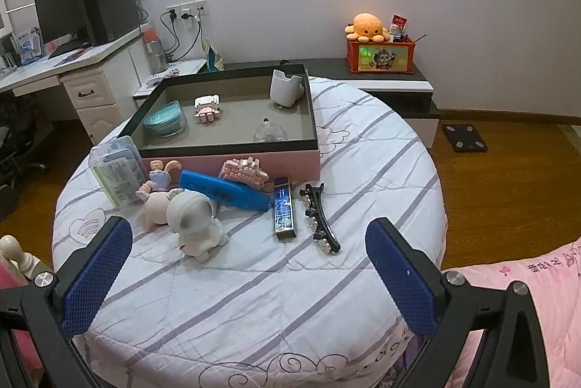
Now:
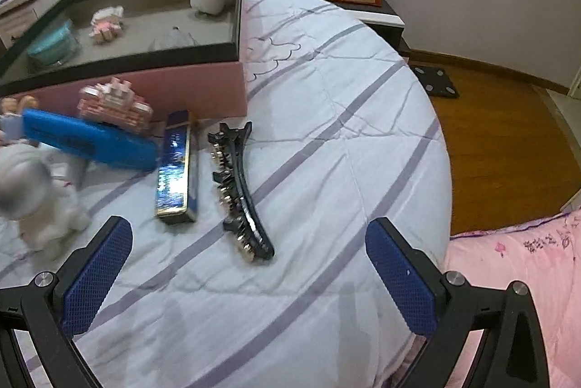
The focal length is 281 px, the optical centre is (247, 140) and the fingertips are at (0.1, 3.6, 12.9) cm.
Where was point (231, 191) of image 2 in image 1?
[317, 219]
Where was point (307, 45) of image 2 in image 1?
[353, 132]
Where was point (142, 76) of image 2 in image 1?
[261, 155]
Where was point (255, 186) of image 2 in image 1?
[328, 217]
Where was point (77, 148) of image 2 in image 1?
[220, 196]
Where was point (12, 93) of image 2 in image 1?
[155, 156]
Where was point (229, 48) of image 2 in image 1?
[312, 142]
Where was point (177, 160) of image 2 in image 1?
[285, 204]
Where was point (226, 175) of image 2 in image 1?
[313, 211]
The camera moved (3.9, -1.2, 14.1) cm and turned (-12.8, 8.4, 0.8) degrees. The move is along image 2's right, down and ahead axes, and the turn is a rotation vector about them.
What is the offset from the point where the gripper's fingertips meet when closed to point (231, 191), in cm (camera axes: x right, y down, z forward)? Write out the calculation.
Match in image 1: (317, 219)
Lens distortion: too large to triangulate
Estimated depth ≈ 14.9 cm
Right of the camera = (x - centre x) * depth / focal length = (231 - 247) * 14.9 / 281 = -0.8 cm
Down from the camera = (y - centre y) * depth / focal length = (191 - 140) * 14.9 / 281 = 2.7 cm
From the fingertips = (right, down, depth) - fingertips = (-0.8, 2.7, 14.9) - (0.1, 3.6, 12.9) = (-0.9, -0.9, 2.0) cm
Between the fingers? no
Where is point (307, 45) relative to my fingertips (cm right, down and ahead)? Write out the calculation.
Match in image 1: (353, 132)
Lens distortion: too large to triangulate
Estimated depth ≈ 26.0 cm
Right of the camera ≈ 5.9 cm
Down from the camera ≈ -9.3 cm
From the fingertips = (right, down, depth) - fingertips = (5.9, -9.3, 26.0) - (0.1, 3.6, 12.9) = (5.8, -12.9, 13.1) cm
Between the fingers? no
